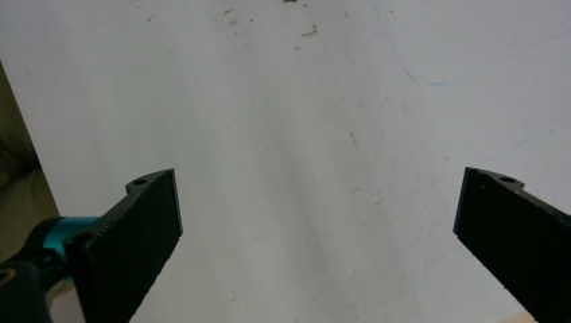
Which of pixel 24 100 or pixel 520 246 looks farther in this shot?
pixel 24 100

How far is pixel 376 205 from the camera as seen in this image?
0.239 meters

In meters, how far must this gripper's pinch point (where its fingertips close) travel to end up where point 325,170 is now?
0.128

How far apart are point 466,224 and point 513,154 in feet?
0.673

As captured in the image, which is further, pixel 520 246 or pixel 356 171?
pixel 356 171

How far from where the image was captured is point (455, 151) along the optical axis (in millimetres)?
244

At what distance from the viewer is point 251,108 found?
239 millimetres

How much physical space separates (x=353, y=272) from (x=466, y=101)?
0.172m

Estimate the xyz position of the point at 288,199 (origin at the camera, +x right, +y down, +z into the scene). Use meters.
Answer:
(0.003, 0.031, 0.236)

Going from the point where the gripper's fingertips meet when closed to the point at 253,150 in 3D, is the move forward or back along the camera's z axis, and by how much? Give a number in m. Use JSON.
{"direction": "forward", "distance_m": 0.124}

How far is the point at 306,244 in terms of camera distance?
0.235 meters

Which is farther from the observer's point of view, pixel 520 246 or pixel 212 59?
pixel 212 59

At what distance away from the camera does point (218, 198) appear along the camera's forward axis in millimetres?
234

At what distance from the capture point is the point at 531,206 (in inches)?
2.74

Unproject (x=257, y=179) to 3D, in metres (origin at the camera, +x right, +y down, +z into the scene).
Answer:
(-0.022, 0.015, 0.236)

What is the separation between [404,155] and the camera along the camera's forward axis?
242 mm

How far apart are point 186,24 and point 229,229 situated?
171mm

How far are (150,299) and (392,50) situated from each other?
11.09 inches

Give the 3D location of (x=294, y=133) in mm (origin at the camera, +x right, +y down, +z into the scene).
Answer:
(7, -22, 239)

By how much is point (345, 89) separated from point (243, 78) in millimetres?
85

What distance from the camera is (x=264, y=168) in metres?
0.236

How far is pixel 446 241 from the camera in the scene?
0.786ft

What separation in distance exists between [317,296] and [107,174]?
0.193 meters

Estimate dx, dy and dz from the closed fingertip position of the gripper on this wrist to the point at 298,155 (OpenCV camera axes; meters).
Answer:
(0.002, -0.011, 0.126)

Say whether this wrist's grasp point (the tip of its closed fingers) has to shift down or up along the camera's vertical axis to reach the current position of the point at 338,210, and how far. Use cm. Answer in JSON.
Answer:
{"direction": "down", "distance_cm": 3.4}
